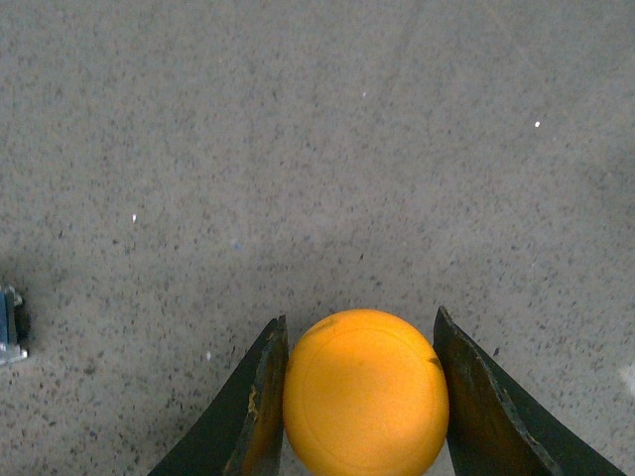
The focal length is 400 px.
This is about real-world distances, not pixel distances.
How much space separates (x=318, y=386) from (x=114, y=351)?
5.42 inches

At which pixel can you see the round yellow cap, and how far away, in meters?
(365, 393), 0.081 meters

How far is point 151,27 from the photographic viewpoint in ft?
0.94

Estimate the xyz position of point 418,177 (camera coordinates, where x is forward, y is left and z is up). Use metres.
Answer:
(0.259, -0.066, 0.044)

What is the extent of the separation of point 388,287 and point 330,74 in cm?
17.0

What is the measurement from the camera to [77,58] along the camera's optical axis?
261 mm

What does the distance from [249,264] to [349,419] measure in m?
0.14

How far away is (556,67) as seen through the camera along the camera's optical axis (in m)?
0.34

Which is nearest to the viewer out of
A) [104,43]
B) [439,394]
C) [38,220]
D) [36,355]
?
[439,394]

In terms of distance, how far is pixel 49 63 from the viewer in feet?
0.84

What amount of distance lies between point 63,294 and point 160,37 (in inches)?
7.80

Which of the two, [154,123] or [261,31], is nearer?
[154,123]

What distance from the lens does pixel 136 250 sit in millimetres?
206

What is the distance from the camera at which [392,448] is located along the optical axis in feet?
0.25

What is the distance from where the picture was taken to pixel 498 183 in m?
0.27

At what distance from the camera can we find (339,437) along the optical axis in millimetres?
78

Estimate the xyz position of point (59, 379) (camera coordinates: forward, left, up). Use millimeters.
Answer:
(172, 113, -60)

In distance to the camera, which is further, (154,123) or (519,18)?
(519,18)
